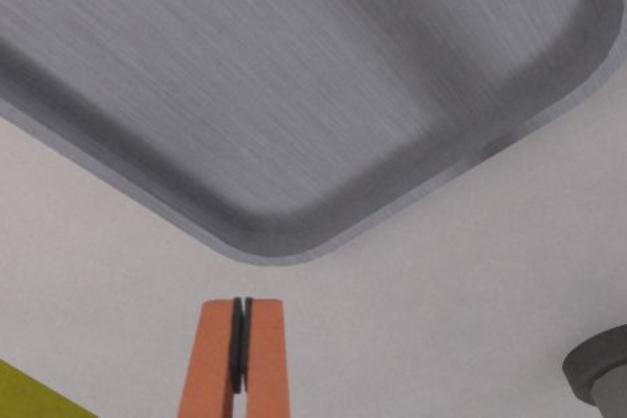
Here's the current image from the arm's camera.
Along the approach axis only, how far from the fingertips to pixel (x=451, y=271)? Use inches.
To be level with pixel (x=451, y=271), the gripper must still advance 4.7 in.
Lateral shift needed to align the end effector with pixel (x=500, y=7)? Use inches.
The side offset from the fingertips to pixel (x=500, y=7) works out to 3.5 in right.
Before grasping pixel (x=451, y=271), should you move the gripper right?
yes
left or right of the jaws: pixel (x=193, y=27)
In the photo, pixel (x=193, y=27) is found to the left of the gripper.
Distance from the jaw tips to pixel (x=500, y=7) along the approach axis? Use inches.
The gripper's remaining advance to be level with pixel (x=500, y=7) is 4.7 in.
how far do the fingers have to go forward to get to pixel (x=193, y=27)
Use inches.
Moving straight along its axis, the tool tip reaches the level of pixel (x=193, y=27) after 4.5 in.
